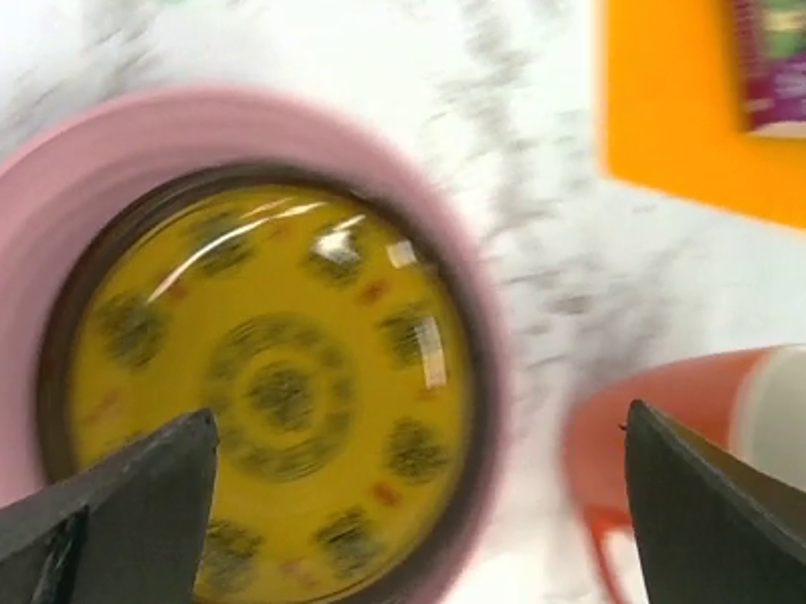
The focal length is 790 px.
**Question:** Centring the yellow-and-brown plate located at x=267, y=295 horizontally in the frame: does it need to travel right or left?
**Answer:** right

**Question:** Consider the yellow-and-brown plate located at x=267, y=295. Is the orange-and-white mug to its right or its left in the image?
**Answer:** right

**Question:** If the robot picked up the orange-and-white mug, which way would it have to carry it in the image to reach the yellow-and-brown plate located at x=267, y=295, down or up?
**Answer:** up

